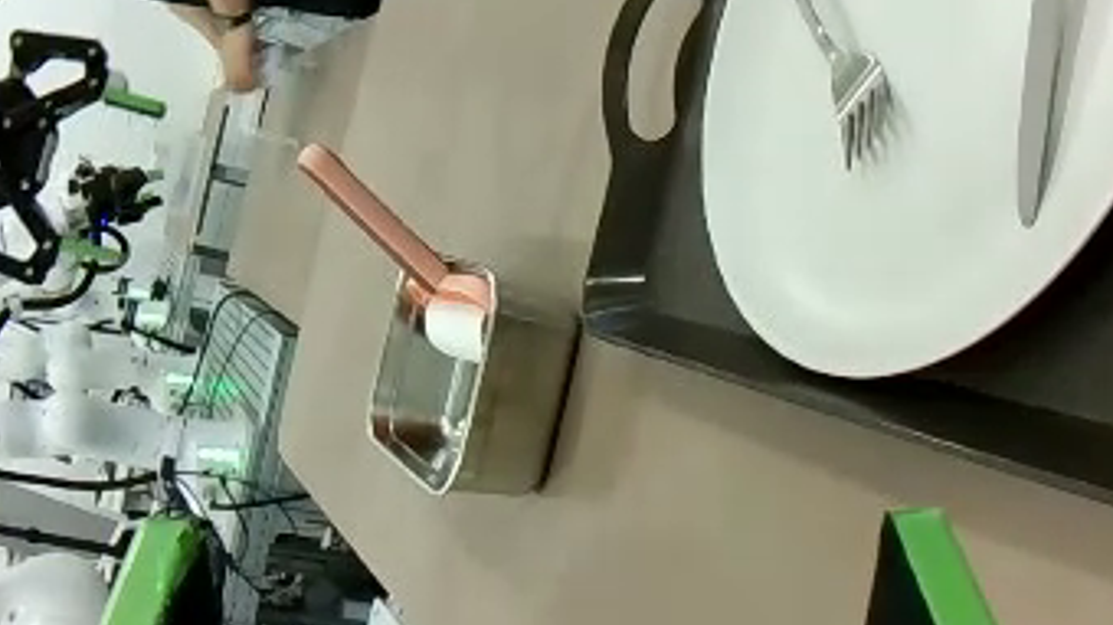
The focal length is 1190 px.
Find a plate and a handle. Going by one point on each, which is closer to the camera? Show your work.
Plate: pixel (875, 269), depth ≈ 41.5 cm
Handle: pixel (358, 204), depth ≈ 66.2 cm
Comparison: 41.5 < 66.2
Closer to the camera: plate
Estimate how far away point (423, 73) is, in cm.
104.7
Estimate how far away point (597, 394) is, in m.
0.609
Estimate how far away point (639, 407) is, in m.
0.570
